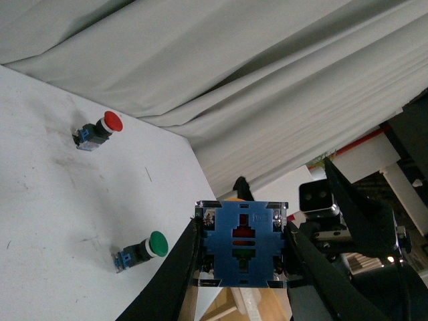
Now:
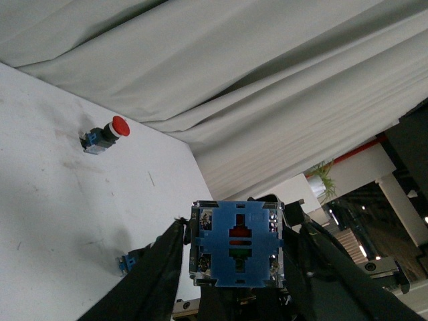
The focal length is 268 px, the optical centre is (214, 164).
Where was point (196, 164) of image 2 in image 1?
[196, 158]
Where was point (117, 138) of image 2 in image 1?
[110, 133]
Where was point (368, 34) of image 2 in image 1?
[367, 19]
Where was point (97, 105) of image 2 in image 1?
[90, 101]
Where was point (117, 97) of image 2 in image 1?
[110, 93]
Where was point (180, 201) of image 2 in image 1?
[180, 197]
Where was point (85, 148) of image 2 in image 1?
[78, 144]
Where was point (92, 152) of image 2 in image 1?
[85, 148]
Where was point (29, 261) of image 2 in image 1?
[20, 259]
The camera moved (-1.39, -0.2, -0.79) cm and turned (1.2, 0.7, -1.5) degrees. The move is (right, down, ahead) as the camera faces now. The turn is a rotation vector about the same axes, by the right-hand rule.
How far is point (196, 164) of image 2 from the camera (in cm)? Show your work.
Same point in image 1: (196, 158)
Lens distortion: small
Without the rotation = (196, 158) rotated by (-1.2, -0.7, 1.5) degrees = (193, 163)
Parallax in x = 193 - 196 = -3 px, too small to triangulate
Depth: about 107.1 cm
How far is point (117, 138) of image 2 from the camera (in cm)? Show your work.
Same point in image 1: (110, 133)
Lens distortion: small
Without the rotation = (110, 133) rotated by (-1.2, -0.7, 1.5) degrees = (107, 136)
Parallax in x = 107 - 117 = -10 px
Pixels from centre = 107 - 214 = -107 px
Depth = (focal length * move right - pixels from centre * move ahead) / parallax = (268 * (-1.39) - (-107) * (-0.79)) / (-10) = (-372.52 - 84.53) / (-10) = -457.05 / (-10) = 45.7 cm
